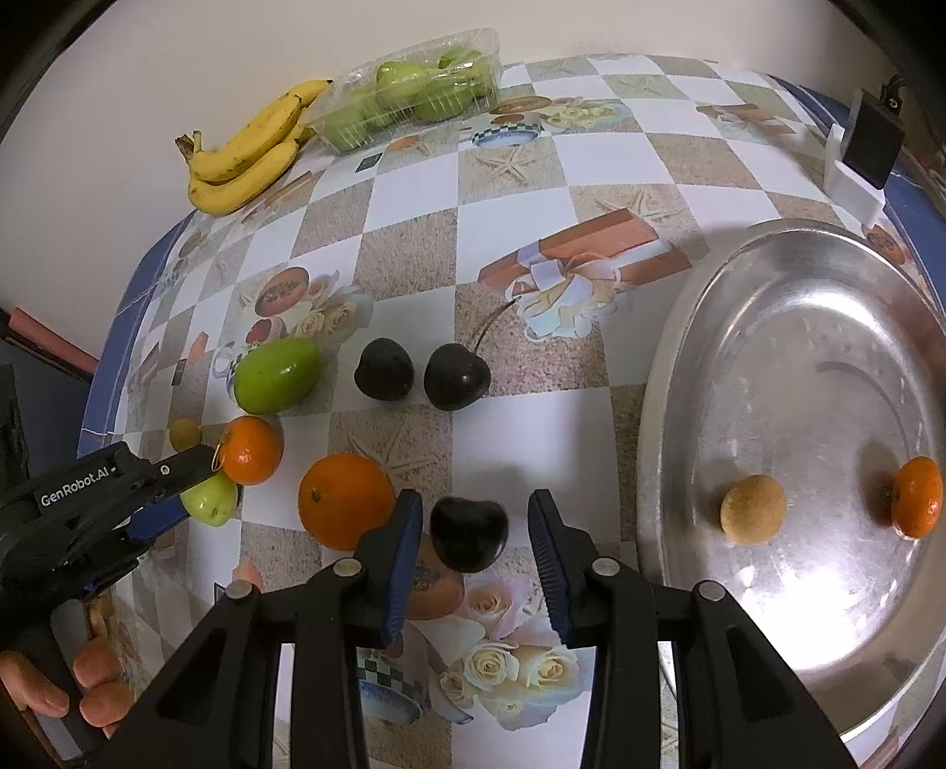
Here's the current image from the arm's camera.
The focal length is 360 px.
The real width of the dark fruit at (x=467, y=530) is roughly 1.0 in.
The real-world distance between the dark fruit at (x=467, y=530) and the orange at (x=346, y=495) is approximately 1.9 in.
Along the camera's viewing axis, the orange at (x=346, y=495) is 4.9 in out.
